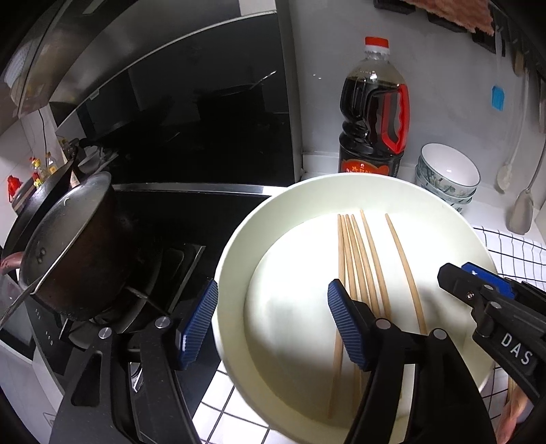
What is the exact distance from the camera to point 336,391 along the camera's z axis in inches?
5.29

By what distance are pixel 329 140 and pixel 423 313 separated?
320 mm

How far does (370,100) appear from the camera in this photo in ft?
0.65

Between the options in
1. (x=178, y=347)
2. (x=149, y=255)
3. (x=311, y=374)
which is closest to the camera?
(x=178, y=347)

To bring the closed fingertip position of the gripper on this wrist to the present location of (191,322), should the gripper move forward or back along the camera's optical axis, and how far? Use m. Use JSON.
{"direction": "back", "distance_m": 0.055}

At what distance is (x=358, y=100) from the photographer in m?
0.20

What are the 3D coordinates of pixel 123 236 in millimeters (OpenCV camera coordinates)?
(-171, 9, 195)

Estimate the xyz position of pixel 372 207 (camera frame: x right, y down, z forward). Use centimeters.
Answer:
(13.6, -2.9, 26.3)

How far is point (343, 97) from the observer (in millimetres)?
221

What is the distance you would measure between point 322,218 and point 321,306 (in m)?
0.12

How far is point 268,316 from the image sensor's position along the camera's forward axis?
19.4cm

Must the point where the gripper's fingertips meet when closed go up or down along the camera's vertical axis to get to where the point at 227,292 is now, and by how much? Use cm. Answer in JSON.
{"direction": "down", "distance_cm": 2.2}

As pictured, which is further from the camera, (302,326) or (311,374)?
(302,326)

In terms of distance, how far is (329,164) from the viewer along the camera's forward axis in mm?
373

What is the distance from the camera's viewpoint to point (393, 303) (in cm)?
18.3

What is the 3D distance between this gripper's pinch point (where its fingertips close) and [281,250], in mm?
117

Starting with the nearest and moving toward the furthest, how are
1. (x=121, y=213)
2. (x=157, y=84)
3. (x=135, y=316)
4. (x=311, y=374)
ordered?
(x=311, y=374) < (x=135, y=316) < (x=121, y=213) < (x=157, y=84)

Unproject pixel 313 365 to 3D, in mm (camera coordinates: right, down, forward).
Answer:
(36, 122, 156)

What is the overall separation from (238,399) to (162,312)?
130mm

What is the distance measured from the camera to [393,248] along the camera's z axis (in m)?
0.23

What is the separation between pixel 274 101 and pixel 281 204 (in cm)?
15.0

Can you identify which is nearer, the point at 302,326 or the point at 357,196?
the point at 302,326

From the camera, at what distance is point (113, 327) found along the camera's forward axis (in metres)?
0.17

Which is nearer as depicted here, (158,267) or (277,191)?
(158,267)

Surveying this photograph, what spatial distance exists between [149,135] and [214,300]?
1.330 feet

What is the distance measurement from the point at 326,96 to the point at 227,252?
0.983ft

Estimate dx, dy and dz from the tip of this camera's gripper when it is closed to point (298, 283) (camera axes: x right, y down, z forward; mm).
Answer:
(27, 24, 86)
